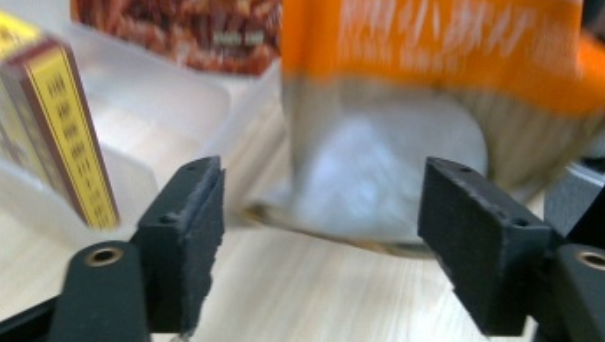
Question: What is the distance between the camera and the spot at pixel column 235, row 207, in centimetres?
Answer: 25.2cm

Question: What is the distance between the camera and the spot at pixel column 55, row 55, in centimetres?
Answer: 13.3cm

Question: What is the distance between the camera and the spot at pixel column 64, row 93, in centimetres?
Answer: 14.3cm

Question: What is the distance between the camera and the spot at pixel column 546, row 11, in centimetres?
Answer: 12.3cm

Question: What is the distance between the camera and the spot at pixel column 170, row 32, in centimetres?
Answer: 27.9cm

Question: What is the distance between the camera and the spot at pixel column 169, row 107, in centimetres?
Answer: 26.8cm

